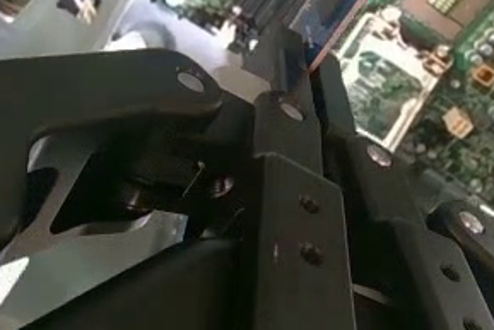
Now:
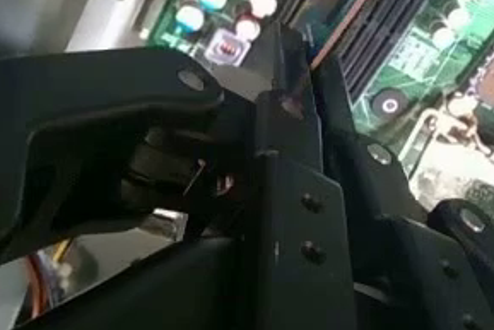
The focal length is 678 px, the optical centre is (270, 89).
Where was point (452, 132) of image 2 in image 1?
[383, 31]
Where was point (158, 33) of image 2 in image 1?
out of view
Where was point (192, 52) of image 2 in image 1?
out of view
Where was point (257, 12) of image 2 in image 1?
out of view
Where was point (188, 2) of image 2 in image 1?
out of view
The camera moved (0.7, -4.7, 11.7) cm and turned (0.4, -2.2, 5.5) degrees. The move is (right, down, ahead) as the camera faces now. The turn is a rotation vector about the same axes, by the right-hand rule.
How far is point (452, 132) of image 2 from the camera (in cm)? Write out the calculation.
Match in image 1: (383, 31)
Lens distortion: small
With the camera's turn undone = (383, 31) rotated by (-0.4, 2.2, -5.5) degrees = (404, 23)
Shift in y = 23 − 132 = -109 px
Pixels from centre = 23 − 89 = -66 px
Depth = (focal length × move down − pixels from centre × move ahead) ÷ shift = (678 × (-4.7) − (-66) × 11.7) ÷ (-109) = (-3186.6 − (-772.2)) ÷ (-109) = -2414.4 ÷ (-109) = 22.2 cm
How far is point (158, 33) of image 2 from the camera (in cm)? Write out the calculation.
Match in image 1: out of view, so can't triangulate
Estimated depth ≈ 21.2 cm
